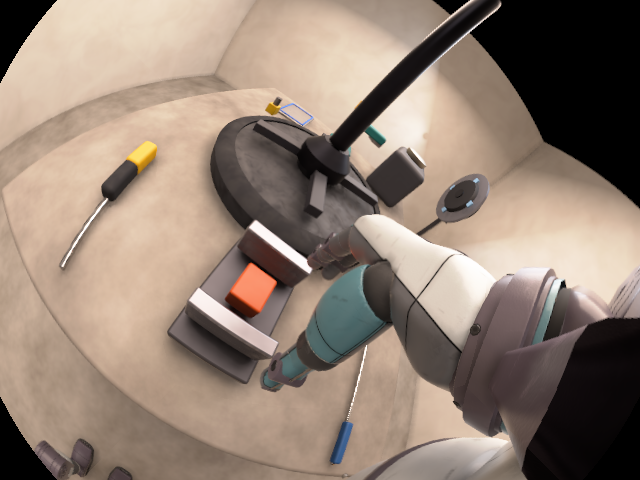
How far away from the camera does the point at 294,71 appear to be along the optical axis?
2.15 meters

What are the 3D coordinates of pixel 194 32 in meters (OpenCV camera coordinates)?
(-1.472, -2.433, 1.341)

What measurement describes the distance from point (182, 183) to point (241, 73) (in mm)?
3070

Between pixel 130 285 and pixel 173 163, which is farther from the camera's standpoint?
pixel 173 163

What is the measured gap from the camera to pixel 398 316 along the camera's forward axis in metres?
0.08

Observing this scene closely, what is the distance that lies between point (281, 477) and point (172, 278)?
1.23 metres

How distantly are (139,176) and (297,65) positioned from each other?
107.88 inches

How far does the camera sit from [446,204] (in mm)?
1704

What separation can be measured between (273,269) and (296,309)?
0.336ft

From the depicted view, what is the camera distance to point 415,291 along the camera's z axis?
75mm

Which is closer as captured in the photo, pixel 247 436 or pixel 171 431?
pixel 247 436

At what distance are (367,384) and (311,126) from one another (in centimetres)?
103.6

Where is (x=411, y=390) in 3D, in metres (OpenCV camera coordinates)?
(0.815, 1.341, 1.462)

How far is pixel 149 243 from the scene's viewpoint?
277mm

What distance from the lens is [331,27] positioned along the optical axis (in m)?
1.66

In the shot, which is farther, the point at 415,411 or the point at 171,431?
the point at 415,411

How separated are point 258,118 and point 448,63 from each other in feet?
8.37

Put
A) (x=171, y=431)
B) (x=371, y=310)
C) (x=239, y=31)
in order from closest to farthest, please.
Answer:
(x=371, y=310), (x=171, y=431), (x=239, y=31)

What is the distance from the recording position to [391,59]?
1762mm

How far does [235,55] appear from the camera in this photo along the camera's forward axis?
6.872ft

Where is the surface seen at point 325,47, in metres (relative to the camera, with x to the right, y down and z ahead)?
(0.066, -2.327, 1.857)

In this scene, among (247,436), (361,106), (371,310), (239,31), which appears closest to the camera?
(371,310)

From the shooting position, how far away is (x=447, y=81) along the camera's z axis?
5.583 feet
